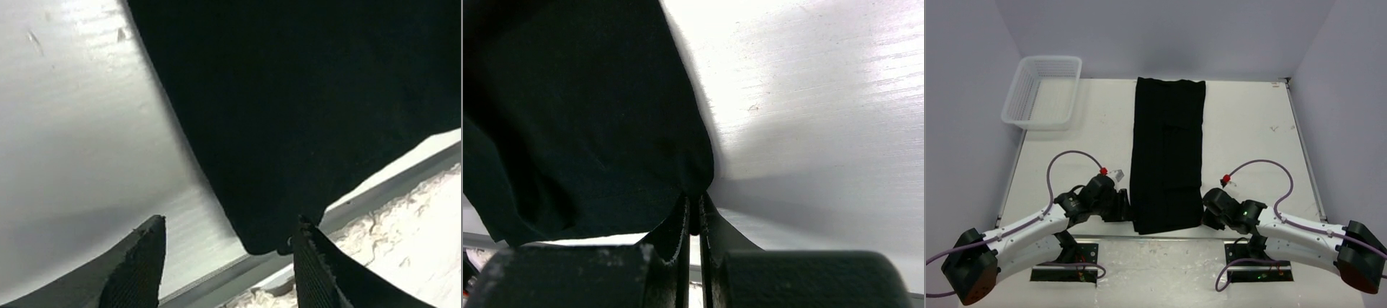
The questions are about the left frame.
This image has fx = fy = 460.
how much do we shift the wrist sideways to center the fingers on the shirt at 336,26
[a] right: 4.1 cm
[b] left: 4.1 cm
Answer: a
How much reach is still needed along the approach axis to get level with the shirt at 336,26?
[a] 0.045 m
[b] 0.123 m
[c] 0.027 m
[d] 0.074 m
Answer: d
